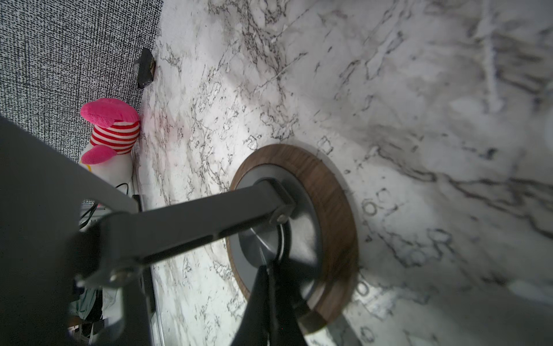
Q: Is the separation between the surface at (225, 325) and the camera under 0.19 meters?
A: Yes.
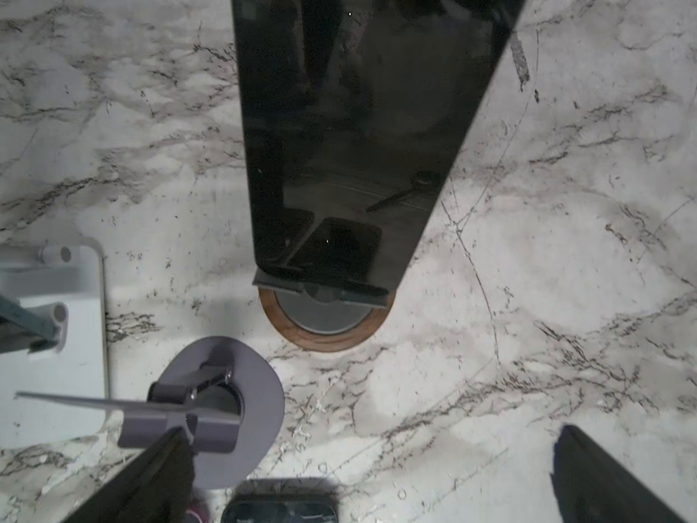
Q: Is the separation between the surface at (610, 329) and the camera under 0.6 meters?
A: Yes.
